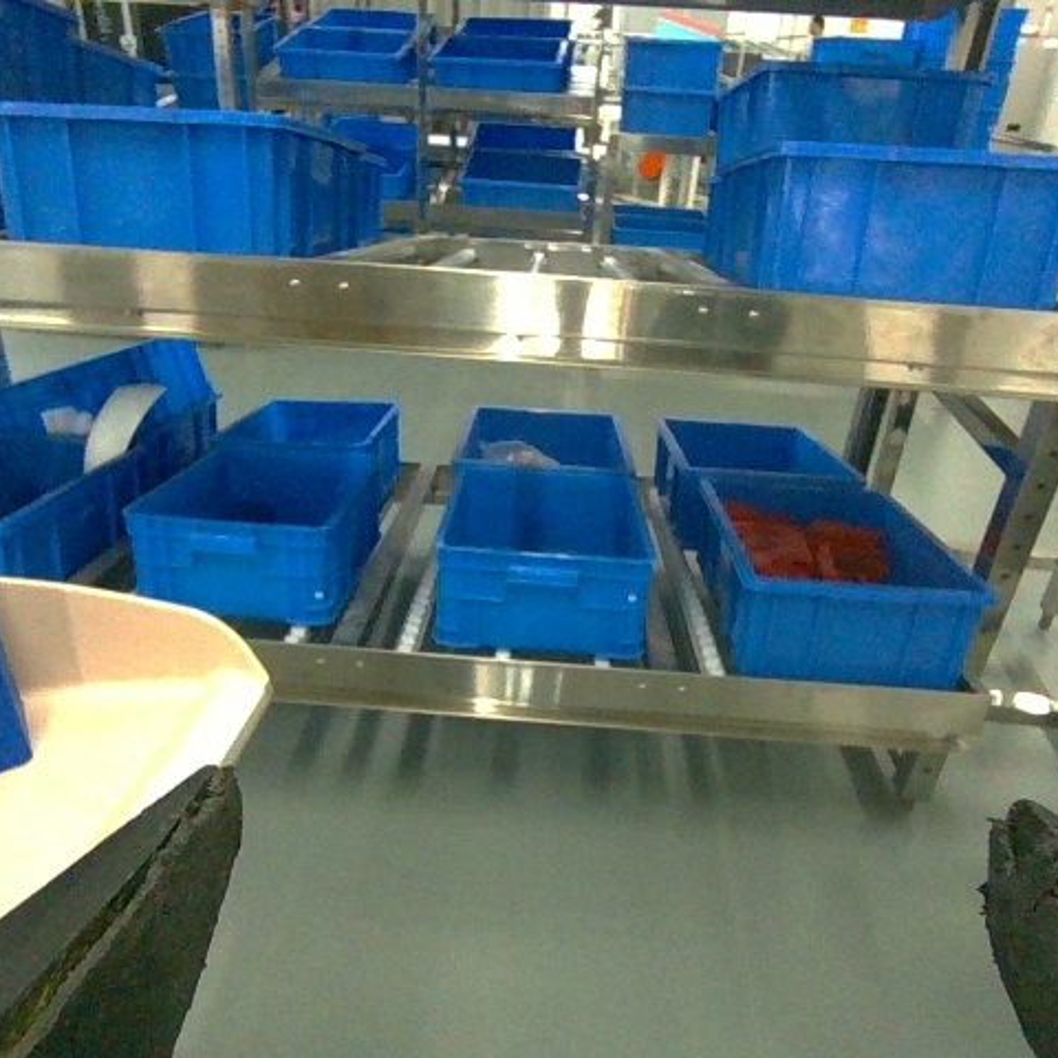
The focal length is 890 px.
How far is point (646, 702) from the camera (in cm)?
128.8
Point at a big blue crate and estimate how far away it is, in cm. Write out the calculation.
Location: (898, 633)
Edges: (711, 573), (992, 593)
Apparent size = √((992 − 711)² + (593 − 573)²) = 282 px
Real size ≈ 41.4 cm
Distance = focal length × real size / apparent size = 890 × 41.4 / 282 = 130.7 cm
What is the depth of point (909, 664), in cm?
131.6
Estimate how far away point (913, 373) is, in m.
1.056
